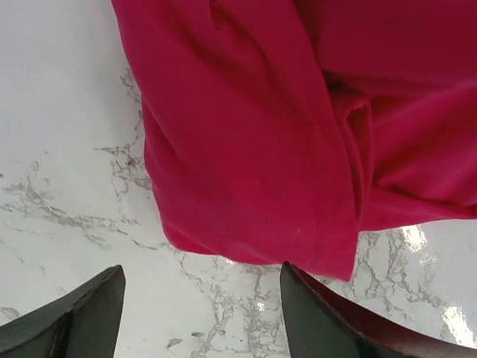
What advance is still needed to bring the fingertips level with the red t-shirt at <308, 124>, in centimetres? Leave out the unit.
6.9
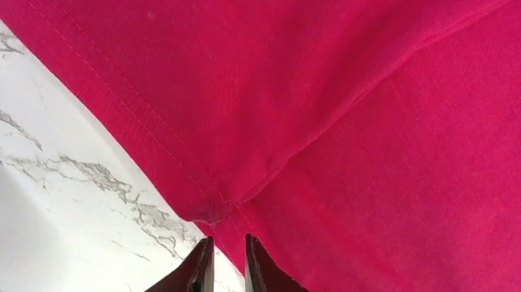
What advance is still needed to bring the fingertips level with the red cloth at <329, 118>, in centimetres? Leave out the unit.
3.7
